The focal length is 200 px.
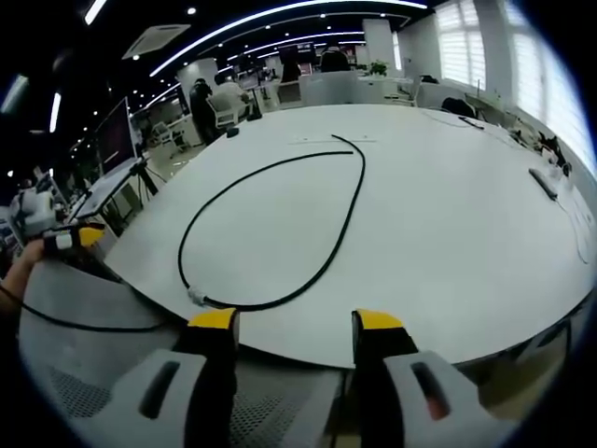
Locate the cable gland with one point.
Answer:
(194, 297)

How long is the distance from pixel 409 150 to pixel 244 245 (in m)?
0.485

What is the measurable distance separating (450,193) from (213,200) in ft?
1.769

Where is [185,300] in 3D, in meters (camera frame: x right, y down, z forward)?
(-0.181, 0.117, 0.260)

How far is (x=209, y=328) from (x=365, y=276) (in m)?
0.207

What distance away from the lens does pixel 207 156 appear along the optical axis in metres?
0.723

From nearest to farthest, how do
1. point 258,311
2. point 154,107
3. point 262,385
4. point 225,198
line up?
point 262,385 → point 258,311 → point 225,198 → point 154,107

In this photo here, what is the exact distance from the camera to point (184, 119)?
3.322m

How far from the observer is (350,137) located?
57.0 centimetres

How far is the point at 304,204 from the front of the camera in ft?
1.205

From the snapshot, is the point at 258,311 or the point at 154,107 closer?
the point at 258,311

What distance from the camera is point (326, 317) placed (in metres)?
0.213

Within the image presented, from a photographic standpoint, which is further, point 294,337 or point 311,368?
point 294,337

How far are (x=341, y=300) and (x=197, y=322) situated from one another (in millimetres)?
181

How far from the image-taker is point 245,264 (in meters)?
0.292

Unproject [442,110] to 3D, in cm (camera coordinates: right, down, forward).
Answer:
(97.6, -78.7, 89.3)

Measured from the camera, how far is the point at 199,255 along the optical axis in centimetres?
32.7

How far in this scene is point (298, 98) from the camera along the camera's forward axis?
6.640 feet
